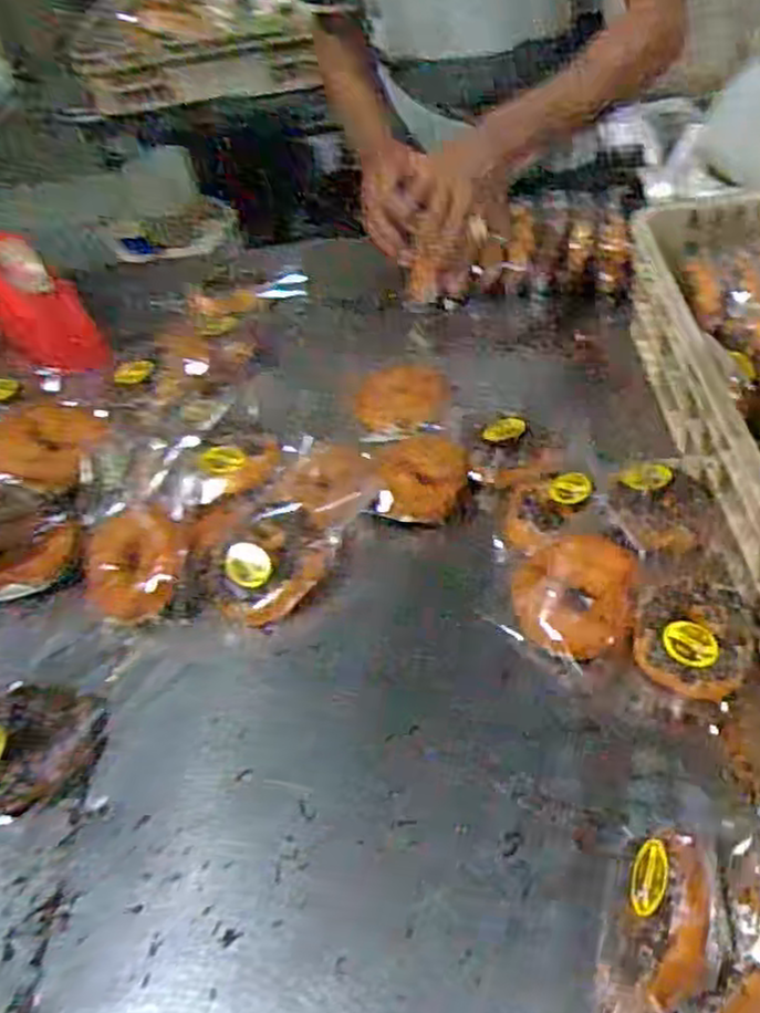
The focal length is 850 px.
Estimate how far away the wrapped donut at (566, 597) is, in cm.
69.4
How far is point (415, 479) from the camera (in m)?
0.782
